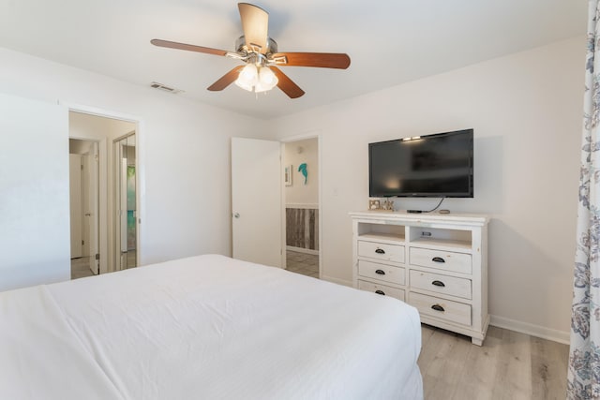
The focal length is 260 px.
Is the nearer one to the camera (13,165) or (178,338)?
(178,338)

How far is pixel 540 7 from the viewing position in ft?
5.52

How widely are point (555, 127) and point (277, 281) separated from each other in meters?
2.45

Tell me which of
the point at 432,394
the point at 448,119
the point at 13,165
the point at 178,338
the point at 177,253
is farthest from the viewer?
the point at 177,253

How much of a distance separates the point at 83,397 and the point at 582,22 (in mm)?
3250

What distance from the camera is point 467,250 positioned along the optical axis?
2.09 m

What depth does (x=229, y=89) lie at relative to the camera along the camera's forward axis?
9.71 feet

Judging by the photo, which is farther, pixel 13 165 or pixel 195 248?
pixel 195 248

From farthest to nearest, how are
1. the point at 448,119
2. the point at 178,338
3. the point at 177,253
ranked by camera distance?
the point at 177,253, the point at 448,119, the point at 178,338

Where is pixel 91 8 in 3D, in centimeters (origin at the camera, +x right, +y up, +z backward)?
(-132, 121, -168)

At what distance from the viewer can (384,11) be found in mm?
1702

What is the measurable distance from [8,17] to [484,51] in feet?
11.5

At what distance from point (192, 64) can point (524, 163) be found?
2.99 m

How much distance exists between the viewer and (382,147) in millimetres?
2793

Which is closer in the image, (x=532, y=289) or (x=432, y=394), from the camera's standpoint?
(x=432, y=394)

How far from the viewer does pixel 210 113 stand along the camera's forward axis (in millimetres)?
3443

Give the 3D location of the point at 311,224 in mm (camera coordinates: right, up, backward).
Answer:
(235, -488, -5293)

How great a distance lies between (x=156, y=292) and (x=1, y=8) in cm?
206

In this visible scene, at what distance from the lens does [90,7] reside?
1.67 meters

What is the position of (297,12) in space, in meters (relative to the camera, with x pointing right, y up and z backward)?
(-0.02, 1.20, -1.70)

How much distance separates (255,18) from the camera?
146 cm

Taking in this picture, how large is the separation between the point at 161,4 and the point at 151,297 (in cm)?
174

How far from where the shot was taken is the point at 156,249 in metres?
2.94
